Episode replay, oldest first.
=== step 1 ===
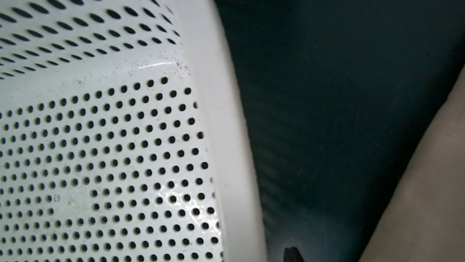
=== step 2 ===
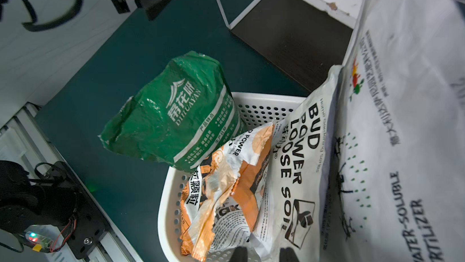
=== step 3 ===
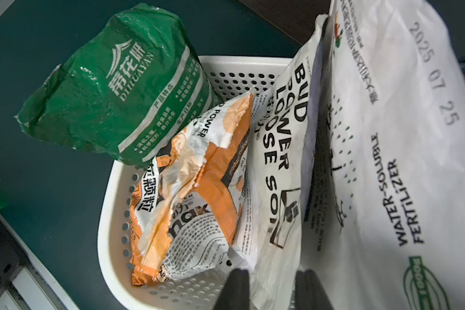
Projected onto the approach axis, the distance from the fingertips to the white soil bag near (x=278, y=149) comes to 10.2 centimeters.
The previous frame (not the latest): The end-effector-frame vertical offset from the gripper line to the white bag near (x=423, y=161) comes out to 5.2 centimeters up.
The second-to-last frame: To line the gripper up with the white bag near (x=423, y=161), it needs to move 6.3 centimeters to the right.
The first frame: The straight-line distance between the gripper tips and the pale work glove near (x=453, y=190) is 11.7 centimeters.
